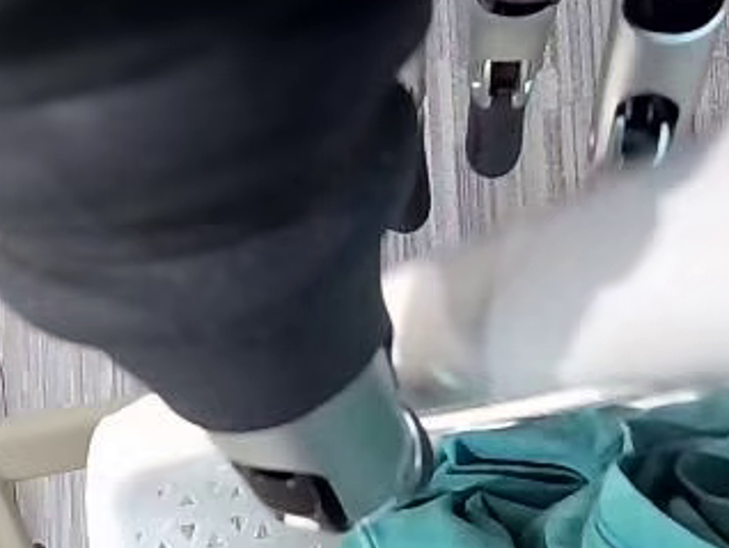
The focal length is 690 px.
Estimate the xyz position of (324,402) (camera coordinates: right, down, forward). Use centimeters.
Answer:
(-0.5, 1.5, 8.5)

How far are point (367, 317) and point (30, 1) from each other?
5.0 centimetres

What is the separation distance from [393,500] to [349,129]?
0.222 ft

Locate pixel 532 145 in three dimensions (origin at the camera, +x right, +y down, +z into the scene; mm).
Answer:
(189, -144, 751)

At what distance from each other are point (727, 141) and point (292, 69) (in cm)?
9.5

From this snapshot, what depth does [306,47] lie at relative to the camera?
0.172 ft

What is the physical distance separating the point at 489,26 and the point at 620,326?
0.073 meters

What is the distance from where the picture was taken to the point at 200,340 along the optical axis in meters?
0.072

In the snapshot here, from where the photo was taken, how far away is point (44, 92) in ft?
0.166

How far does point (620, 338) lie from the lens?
5.05 inches

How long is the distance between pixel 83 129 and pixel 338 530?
0.237 feet

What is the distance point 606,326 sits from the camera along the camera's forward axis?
128mm

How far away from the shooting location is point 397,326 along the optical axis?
0.151m

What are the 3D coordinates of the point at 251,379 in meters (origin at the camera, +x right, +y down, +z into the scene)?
(-0.012, 0.011, 0.077)

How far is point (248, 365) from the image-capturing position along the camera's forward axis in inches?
2.98

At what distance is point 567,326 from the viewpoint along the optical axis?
0.131 m

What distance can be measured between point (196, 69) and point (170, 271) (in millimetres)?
21

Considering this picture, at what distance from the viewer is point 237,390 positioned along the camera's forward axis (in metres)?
0.078
